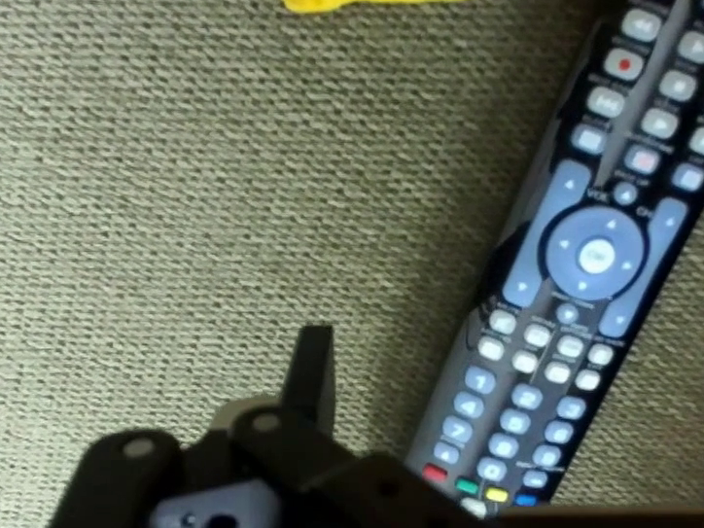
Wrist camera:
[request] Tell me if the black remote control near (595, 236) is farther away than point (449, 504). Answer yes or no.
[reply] yes
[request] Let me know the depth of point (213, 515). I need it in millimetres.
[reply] 113 mm
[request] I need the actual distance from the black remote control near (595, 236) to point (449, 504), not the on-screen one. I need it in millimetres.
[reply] 116 mm
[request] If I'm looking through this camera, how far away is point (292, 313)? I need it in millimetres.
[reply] 220 mm
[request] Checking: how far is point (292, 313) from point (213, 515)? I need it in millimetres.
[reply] 110 mm
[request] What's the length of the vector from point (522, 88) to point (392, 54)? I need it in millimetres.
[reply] 37 mm
